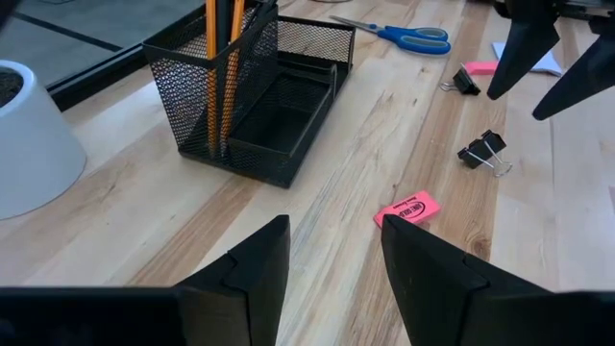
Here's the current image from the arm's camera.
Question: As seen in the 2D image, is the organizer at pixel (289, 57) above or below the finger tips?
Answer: Above

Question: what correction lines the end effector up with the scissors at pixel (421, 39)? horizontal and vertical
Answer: Right: 142 millimeters, then up: 87 millimeters

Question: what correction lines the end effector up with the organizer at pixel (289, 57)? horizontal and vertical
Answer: Left: 36 millimeters, then up: 63 millimeters

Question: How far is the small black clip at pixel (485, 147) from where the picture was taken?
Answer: 262 millimeters

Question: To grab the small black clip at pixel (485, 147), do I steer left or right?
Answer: Right

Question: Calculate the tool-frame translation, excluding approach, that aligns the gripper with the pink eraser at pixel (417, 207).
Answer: Right: 72 millimeters, then down: 47 millimeters

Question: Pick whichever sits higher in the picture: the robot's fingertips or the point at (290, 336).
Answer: The robot's fingertips

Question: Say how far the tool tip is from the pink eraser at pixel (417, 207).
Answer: 146 millimeters

